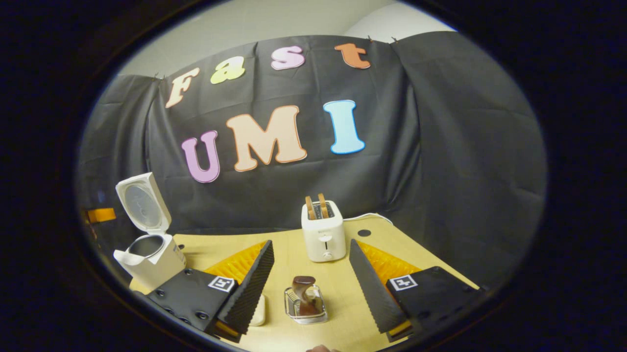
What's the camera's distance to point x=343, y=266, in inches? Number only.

15.9

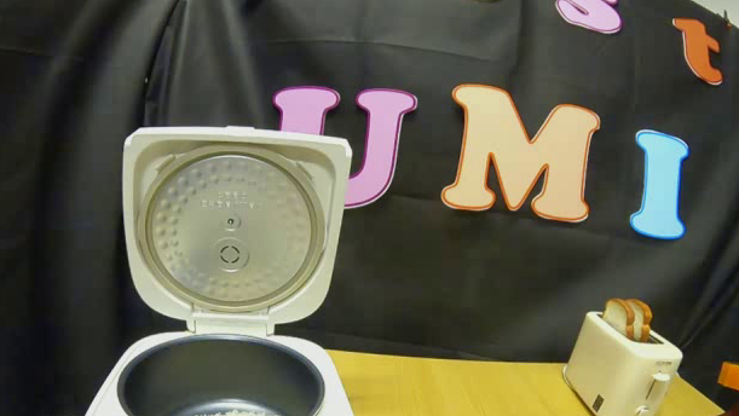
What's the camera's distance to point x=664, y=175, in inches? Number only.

26.6

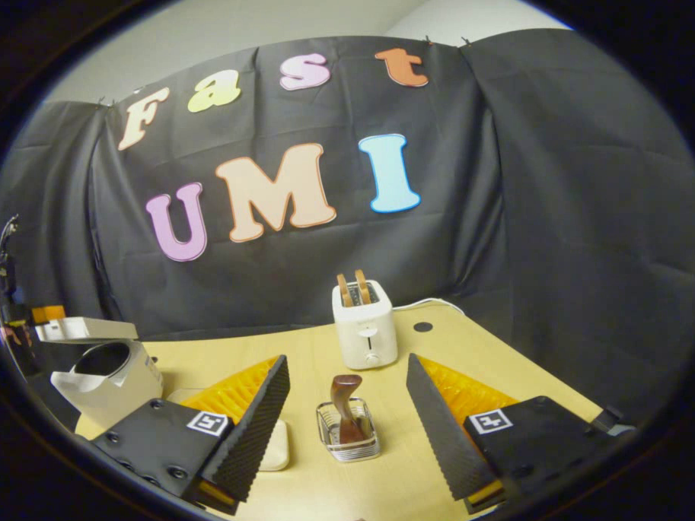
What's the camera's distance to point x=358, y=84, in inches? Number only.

28.6

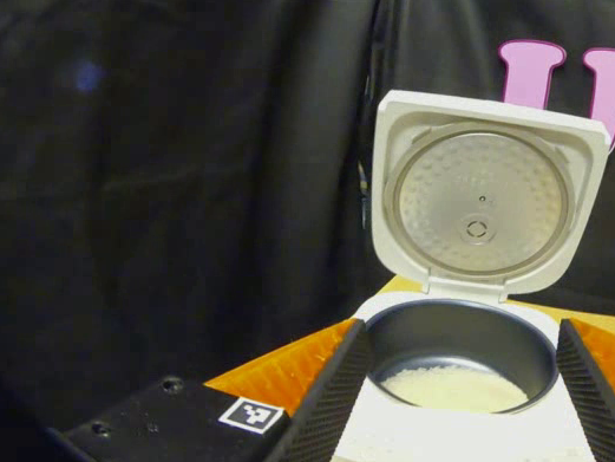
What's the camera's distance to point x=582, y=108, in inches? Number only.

21.0

